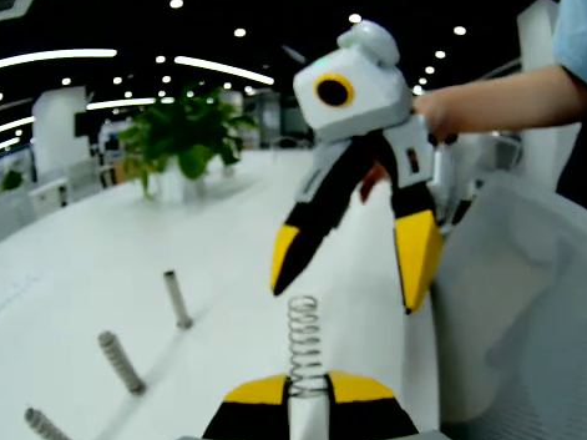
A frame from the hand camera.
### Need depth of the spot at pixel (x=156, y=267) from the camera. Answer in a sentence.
The spot at pixel (x=156, y=267) sits 32.7cm from the camera.

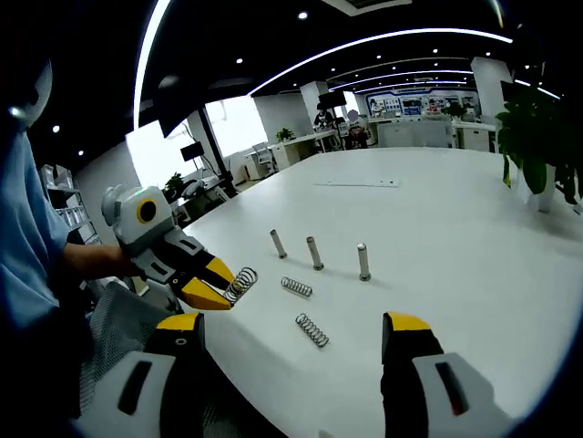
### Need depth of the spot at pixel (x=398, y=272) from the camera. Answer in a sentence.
The spot at pixel (x=398, y=272) sits 24.2cm from the camera.

